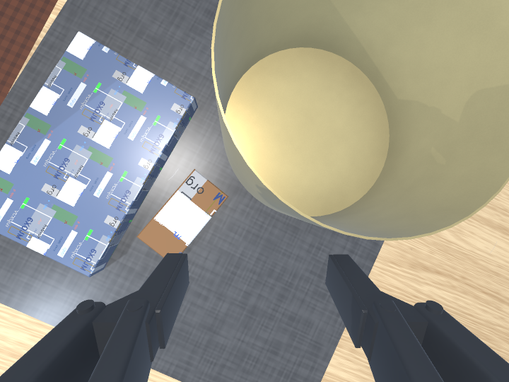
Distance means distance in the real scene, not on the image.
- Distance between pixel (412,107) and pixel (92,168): 26.7 cm
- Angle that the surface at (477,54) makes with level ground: 89°
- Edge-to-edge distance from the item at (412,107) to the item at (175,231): 1.6 cm
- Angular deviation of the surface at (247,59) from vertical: 1°
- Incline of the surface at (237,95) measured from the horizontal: 0°
